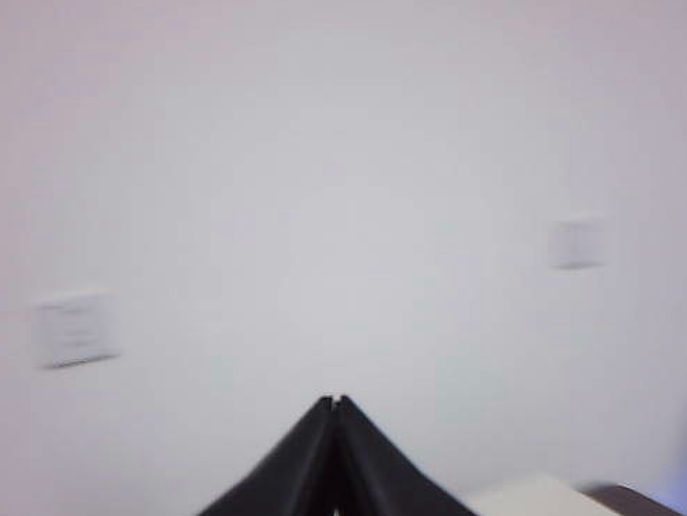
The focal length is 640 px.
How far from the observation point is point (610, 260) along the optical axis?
1211mm

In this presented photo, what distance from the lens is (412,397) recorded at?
1061 millimetres

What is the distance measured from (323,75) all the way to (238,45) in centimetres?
12.8

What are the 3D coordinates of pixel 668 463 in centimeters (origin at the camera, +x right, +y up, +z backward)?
(71.6, -45.4, -140.7)

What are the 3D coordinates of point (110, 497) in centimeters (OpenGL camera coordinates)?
(-32.1, -32.9, -86.2)

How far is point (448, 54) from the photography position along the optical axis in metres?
1.009

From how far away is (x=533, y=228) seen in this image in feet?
3.669

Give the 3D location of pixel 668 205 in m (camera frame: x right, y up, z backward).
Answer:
(0.626, 0.099, -1.254)

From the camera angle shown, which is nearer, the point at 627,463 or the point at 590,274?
the point at 590,274

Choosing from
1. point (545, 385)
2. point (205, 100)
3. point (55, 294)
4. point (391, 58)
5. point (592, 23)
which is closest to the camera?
point (55, 294)

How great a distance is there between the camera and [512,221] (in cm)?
109.7

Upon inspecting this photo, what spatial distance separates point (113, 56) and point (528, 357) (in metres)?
0.838

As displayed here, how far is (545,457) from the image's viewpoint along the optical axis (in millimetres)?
1226

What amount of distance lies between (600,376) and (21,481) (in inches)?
40.38

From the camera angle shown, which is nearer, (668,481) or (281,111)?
(281,111)

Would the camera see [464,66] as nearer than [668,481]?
Yes

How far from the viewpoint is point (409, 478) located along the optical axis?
3.66 inches

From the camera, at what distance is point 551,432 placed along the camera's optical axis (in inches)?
48.06

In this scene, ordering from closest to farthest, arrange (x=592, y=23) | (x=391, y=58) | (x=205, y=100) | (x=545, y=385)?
(x=205, y=100) < (x=391, y=58) < (x=592, y=23) < (x=545, y=385)

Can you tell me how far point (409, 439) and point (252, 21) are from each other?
2.287 ft

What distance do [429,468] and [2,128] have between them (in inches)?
32.80

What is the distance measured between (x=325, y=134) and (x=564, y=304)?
55.9cm

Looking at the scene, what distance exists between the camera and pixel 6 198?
2.542 feet
